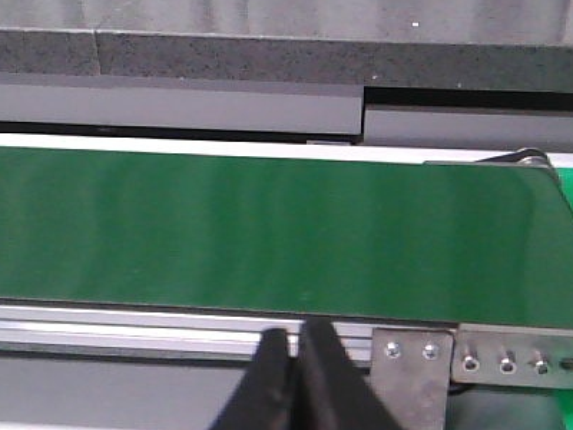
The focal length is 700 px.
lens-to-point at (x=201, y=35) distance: 56.0 cm
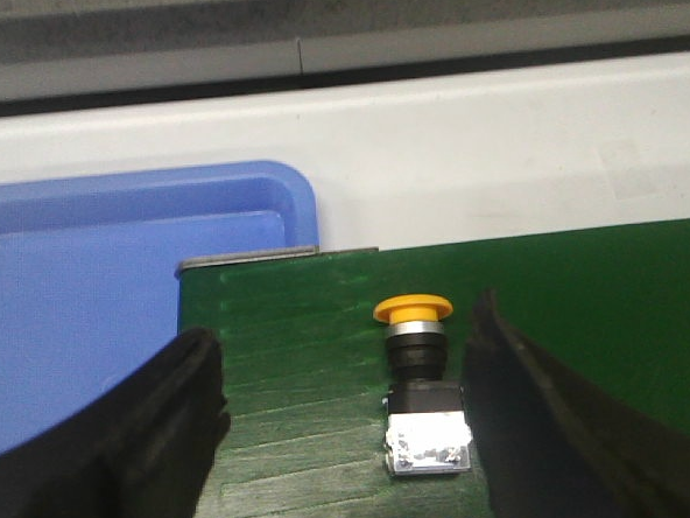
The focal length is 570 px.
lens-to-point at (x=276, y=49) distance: 39.4 cm
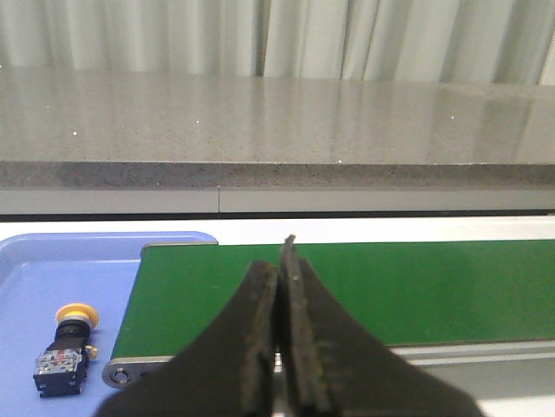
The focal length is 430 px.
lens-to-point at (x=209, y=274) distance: 41.1 cm
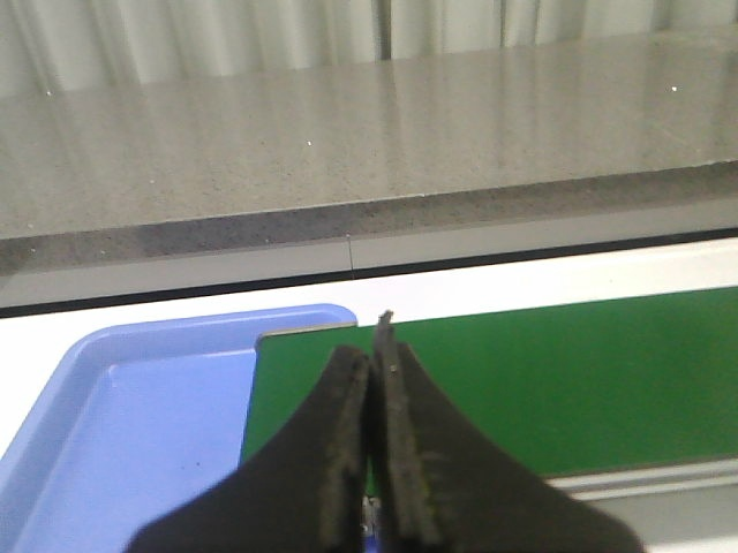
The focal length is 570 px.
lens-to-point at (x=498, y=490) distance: 6.2 cm
